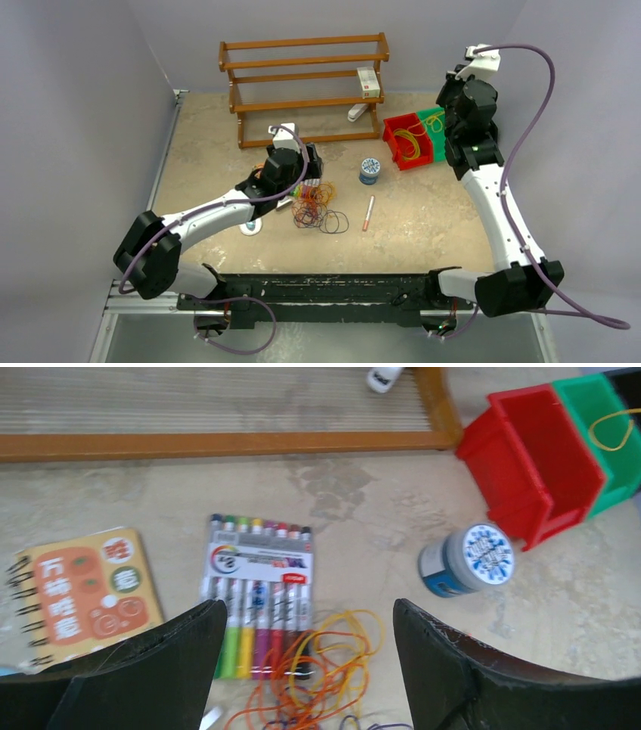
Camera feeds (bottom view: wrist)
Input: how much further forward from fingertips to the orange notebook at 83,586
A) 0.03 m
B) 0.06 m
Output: B)
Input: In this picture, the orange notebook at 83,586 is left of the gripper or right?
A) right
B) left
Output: B)
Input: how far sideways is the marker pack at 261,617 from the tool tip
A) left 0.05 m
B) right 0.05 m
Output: A)
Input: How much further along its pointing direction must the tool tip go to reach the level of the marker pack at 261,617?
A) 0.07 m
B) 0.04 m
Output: A)
